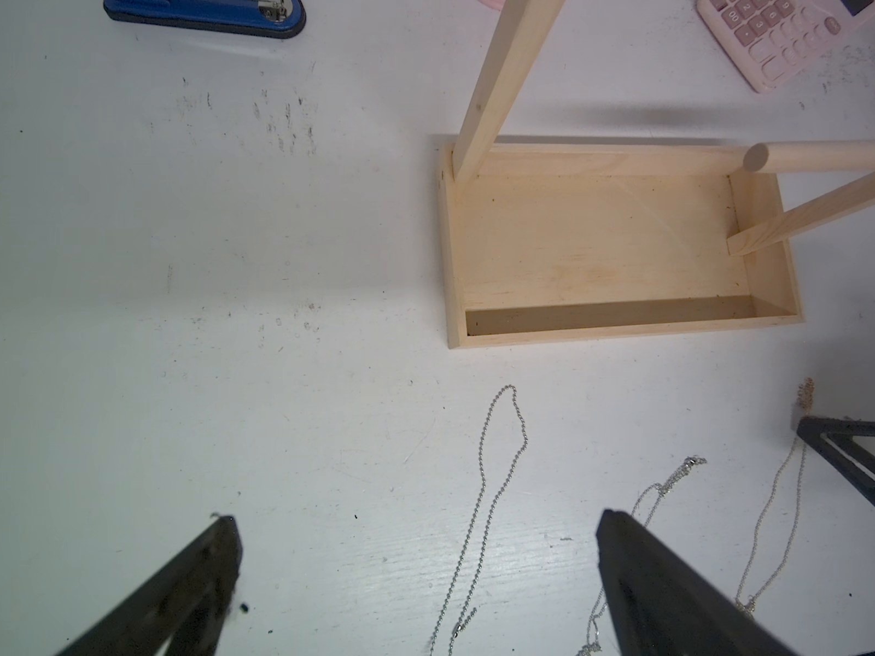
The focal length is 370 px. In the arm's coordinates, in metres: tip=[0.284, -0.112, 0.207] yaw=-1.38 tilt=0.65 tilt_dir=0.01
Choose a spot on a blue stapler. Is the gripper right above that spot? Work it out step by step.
Blue stapler: pixel (272, 23)
Going straight down, the gripper lands at: (389, 437)
Error right in the image ≈ -0.104 m
Error up in the image ≈ 0.320 m
Image right, in the arm's axes = (cos(yaw), sin(yaw)) = (cos(-1.38), sin(-1.38)) = (0.190, -0.982)
Image up, in the arm's axes = (-sin(yaw), cos(yaw)) = (0.982, 0.190)
Move = error right × image right + error up × image up = -0.104 × (0.190, -0.982) + 0.320 × (0.982, 0.190) = (0.294, 0.163) m
New position = tip + move = (0.284, -0.112) + (0.294, 0.163) = (0.578, 0.051) m
Length of the move = √(0.294² + 0.163²) = 0.336 m
Lined up (within 0.02 m)? 0.336 ≥ 0.02, so no
